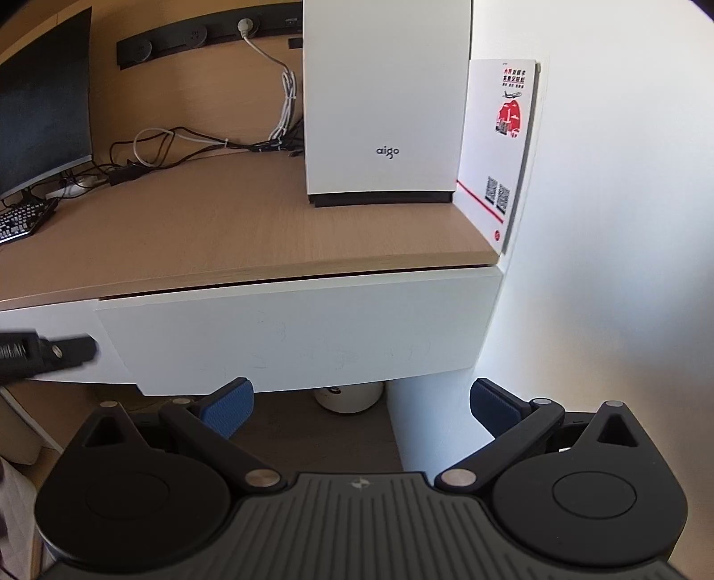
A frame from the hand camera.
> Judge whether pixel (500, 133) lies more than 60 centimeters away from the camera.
No
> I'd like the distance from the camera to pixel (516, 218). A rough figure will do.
32 centimeters
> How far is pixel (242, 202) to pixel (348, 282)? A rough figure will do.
24 centimeters
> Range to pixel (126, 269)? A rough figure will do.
32 centimeters
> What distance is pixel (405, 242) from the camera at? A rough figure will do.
37 centimeters
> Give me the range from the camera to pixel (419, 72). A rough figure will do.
34 centimeters
